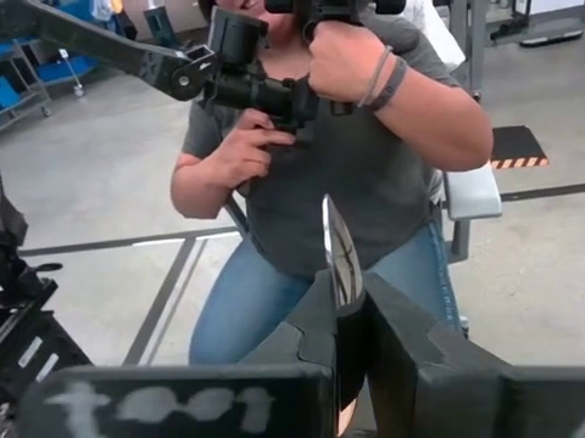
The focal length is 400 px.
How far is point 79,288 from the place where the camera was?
2129mm

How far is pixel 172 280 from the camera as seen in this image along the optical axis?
202.3 centimetres

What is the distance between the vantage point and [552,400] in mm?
35

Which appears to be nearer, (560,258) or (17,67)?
(560,258)

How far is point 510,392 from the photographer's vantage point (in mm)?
36

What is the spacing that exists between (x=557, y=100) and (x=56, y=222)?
3.581 meters

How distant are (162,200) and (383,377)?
2.821 m

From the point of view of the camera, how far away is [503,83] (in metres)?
3.064

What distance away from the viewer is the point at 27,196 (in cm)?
328.5

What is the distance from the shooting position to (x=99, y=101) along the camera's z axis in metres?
5.318

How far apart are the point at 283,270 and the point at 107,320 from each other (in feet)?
4.855

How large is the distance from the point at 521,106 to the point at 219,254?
2282mm

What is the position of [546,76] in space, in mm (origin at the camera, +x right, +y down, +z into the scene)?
(2006, -1131, 2980)

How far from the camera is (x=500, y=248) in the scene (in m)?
1.640

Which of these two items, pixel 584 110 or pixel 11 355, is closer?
pixel 11 355

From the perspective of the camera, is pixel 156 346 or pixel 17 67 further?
pixel 17 67

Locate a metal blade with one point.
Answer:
(339, 248)

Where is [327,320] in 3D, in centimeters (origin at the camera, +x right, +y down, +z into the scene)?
(0.7, 1.9, 7.5)
